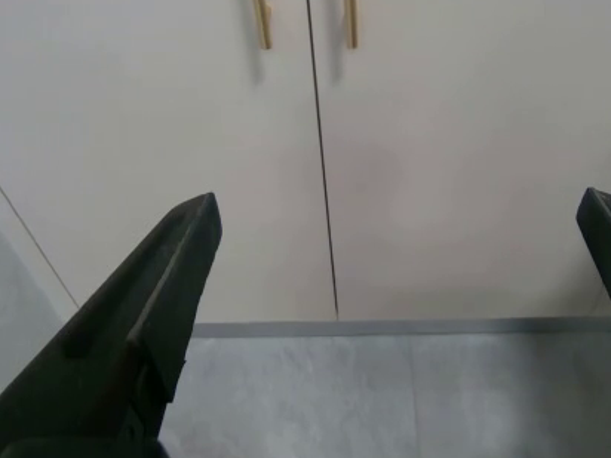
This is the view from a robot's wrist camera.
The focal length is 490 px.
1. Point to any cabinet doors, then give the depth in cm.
(488, 134), 54 cm
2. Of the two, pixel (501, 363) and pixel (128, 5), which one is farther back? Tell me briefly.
Of pixel (501, 363) and pixel (128, 5), the more distant from the viewpoint is pixel (501, 363).
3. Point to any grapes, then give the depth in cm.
I can't tell, because I don't see any grapes.
